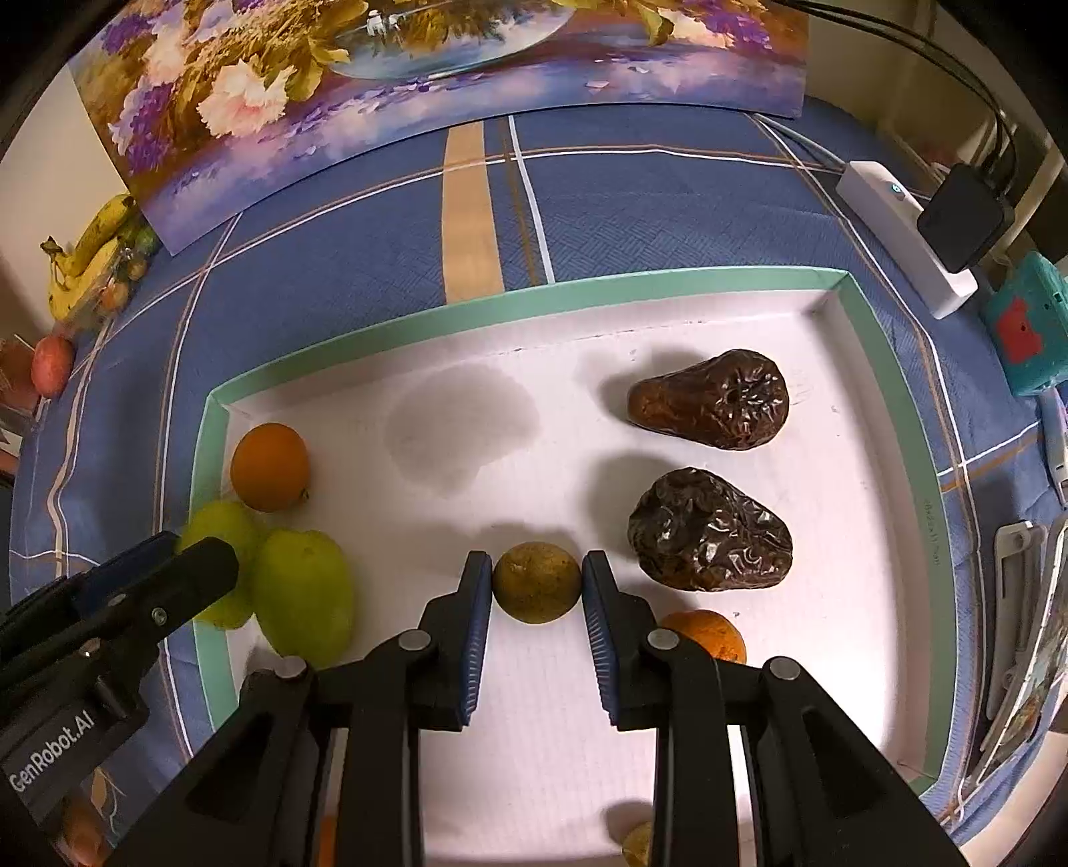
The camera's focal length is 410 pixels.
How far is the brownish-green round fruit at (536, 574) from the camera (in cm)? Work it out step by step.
Actual size ≈ 2.4 cm
Endpoints: (536, 541), (536, 623)
Size in the image = 623 - 541 = 82 px
Depth = focal length · actual size / size in the image = 410 · 2.4 / 82 = 12.0 cm
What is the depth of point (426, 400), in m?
0.155
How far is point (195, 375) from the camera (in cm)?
17.9
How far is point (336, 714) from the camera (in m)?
0.063
